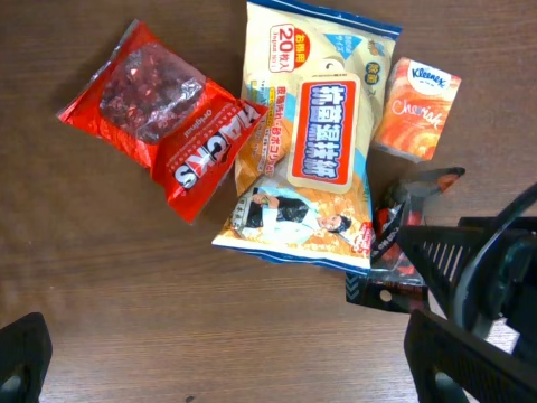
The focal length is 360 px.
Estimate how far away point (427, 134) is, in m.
0.301
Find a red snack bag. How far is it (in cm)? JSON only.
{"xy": [165, 127], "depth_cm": 30.6}
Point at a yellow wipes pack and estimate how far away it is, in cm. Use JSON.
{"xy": [312, 141], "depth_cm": 29.2}
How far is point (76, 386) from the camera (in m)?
0.339
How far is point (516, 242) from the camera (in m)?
0.179
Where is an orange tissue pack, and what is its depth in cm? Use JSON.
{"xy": [417, 105], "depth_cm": 30.0}
